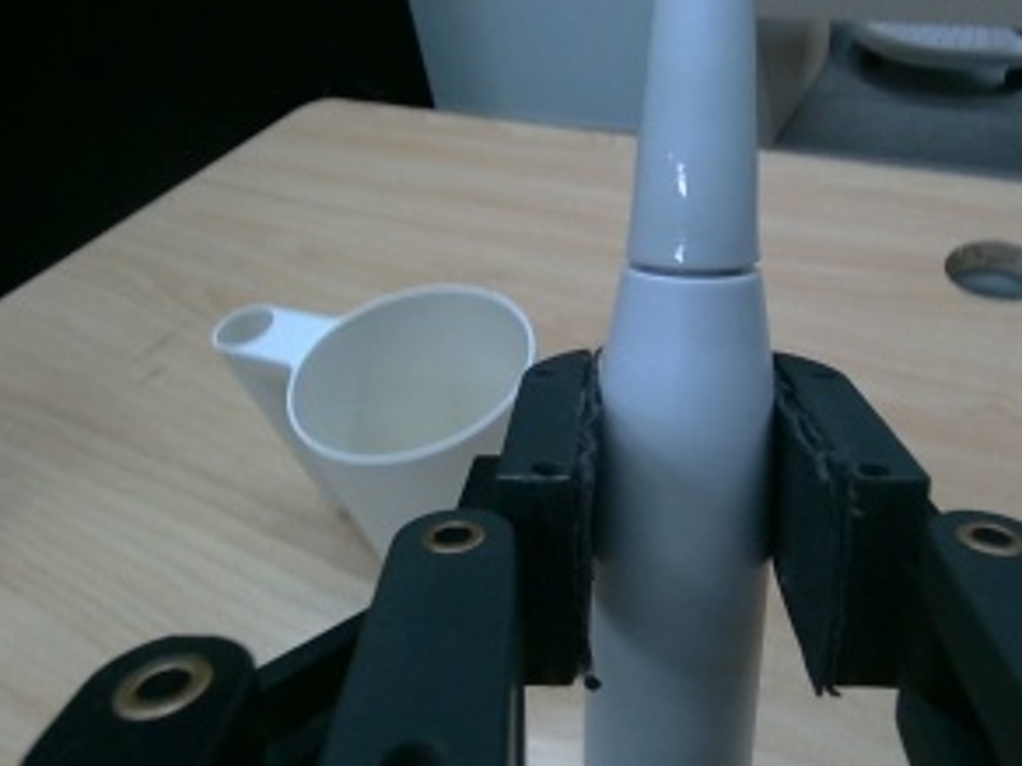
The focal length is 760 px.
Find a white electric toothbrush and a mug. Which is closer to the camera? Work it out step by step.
White electric toothbrush: pixel (684, 358), depth ≈ 8.8 cm
Mug: pixel (383, 386), depth ≈ 25.3 cm
Comparison: 8.8 < 25.3
Answer: white electric toothbrush
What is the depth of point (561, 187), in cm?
48.5
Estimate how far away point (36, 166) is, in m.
1.092
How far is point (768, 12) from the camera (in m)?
1.351
